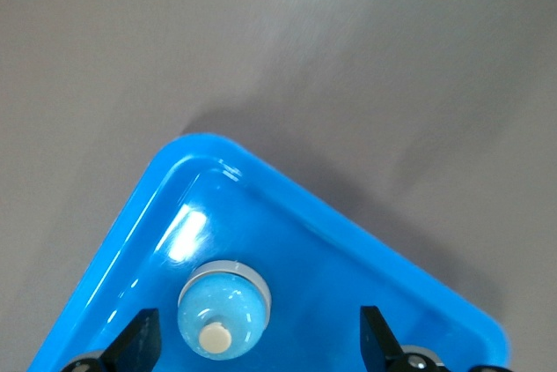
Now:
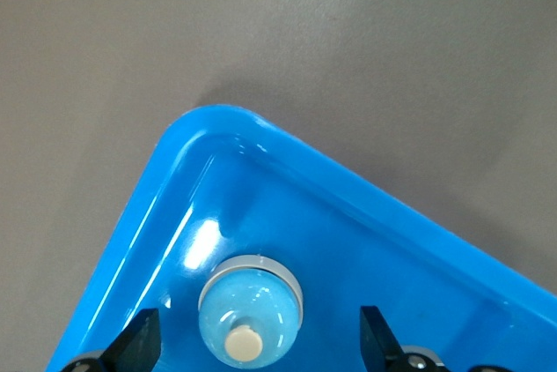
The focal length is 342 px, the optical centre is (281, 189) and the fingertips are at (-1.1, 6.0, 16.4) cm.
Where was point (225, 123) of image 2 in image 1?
[210, 150]
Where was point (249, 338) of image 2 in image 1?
[220, 333]
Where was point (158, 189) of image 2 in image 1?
[149, 200]
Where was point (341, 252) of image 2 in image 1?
[307, 263]
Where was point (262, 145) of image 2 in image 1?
[241, 171]
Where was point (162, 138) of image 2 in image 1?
[154, 159]
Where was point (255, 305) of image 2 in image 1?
[227, 305]
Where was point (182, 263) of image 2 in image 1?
[166, 263]
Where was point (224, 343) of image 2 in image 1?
[198, 337]
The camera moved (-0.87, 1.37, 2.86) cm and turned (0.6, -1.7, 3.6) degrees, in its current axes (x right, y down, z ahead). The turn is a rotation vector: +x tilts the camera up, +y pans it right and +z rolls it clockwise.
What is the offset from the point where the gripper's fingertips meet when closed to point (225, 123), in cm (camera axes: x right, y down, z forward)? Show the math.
In image 1: (210, 150)
Lens distortion: small
With the camera's turn undone = (210, 150) rotated by (-0.6, 1.7, -3.6) degrees = (218, 158)
Parallax in y = 158 - 123 = 35 px
Pixels from centre = 158 - 189 = -31 px
Depth = (focal length · move down - pixels from centre · move ahead) / parallax = (342 · 1.37 - (-31) · 2.86) / 35 = (468.54 - (-88.66)) / 35 = 557.2 / 35 = 15.9 cm
Right of the camera = (x - centre x) · depth / focal length = (225 - 281) · 15.9 / 342 = -2.6 cm
Down from the camera = (y - centre y) · depth / focal length = (123 - 189) · 15.9 / 342 = -3.1 cm
From the fingertips = (right, down, depth) - fingertips = (-2.6, -3.1, 15.9) - (-1.1, 6.0, 16.4) = (-1.5, -9.1, -0.5) cm
Between the fingers? no
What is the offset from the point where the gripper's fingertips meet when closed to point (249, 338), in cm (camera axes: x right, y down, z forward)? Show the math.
In image 1: (220, 333)
Lens distortion: small
With the camera's turn undone = (220, 333) rotated by (-0.6, 1.7, -3.6) degrees = (239, 340)
Parallax in x = 239 - 249 = -10 px
Pixels from centre = 239 - 281 = -42 px
Depth = (focal length · move right - pixels from centre · move ahead) / parallax = (342 · (-0.87) - (-42) · 2.86) / (-10) = (-297.54 - (-120.12)) / (-10) = -177.42 / (-10) = 17.7 cm
Right of the camera = (x - centre x) · depth / focal length = (249 - 281) · 17.7 / 342 = -1.7 cm
Down from the camera = (y - centre y) · depth / focal length = (338 - 189) · 17.7 / 342 = 7.7 cm
From the fingertips = (right, down, depth) - fingertips = (-1.7, 7.7, 17.7) - (-1.1, 6.0, 16.4) = (-0.6, 1.7, 1.3) cm
Between the fingers? no
